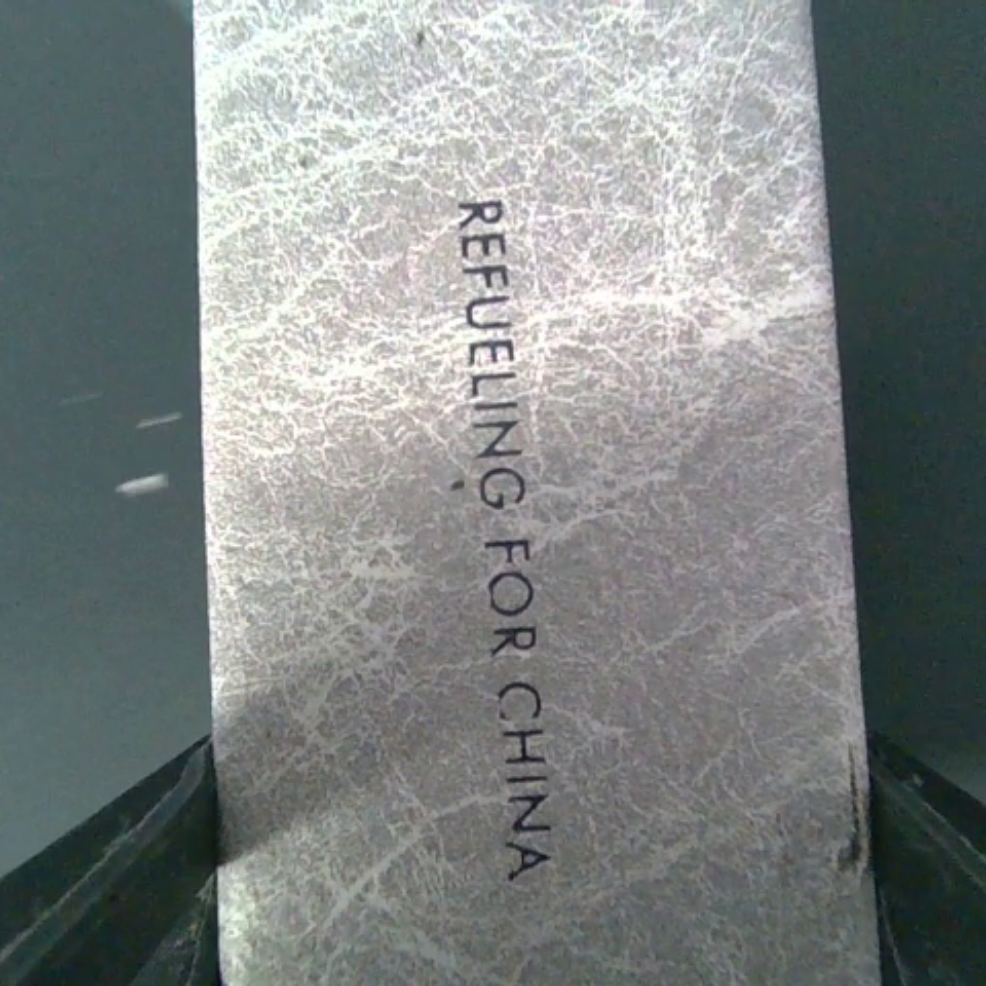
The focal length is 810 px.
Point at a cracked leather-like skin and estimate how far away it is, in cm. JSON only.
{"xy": [683, 734], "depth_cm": 7.7}
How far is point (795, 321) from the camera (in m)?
0.079
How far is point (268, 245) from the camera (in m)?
0.083
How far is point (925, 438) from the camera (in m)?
0.144
